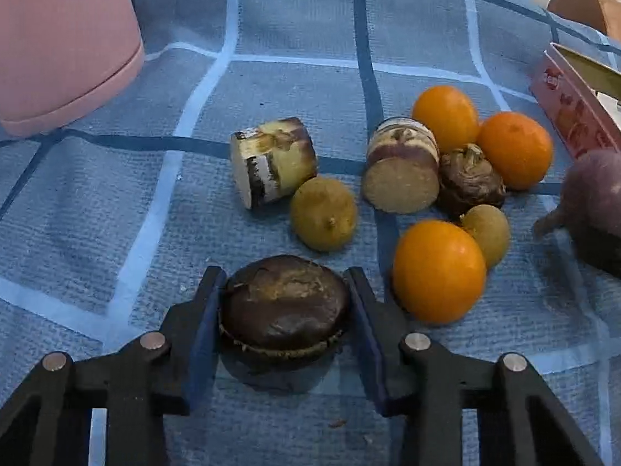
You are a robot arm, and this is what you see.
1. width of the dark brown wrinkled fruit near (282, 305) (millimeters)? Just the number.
39
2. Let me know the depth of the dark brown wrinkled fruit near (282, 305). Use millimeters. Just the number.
97
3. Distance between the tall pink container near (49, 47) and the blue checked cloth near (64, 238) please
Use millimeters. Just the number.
120
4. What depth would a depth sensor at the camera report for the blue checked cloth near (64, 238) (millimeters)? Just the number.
133
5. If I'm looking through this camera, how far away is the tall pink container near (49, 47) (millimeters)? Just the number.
159
